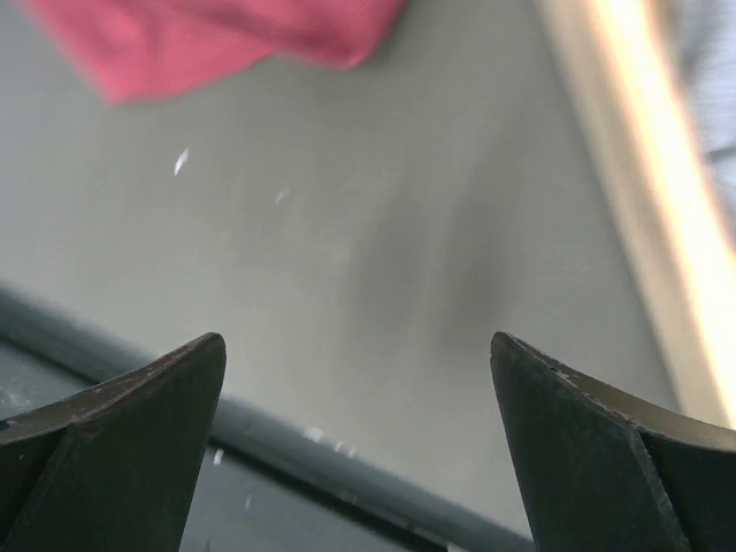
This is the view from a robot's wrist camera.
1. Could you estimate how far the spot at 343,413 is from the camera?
256 mm
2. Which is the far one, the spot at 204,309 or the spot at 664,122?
the spot at 204,309
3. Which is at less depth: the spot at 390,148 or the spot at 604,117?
the spot at 604,117
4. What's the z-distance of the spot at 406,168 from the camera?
224 mm
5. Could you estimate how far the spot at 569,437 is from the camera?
93 mm
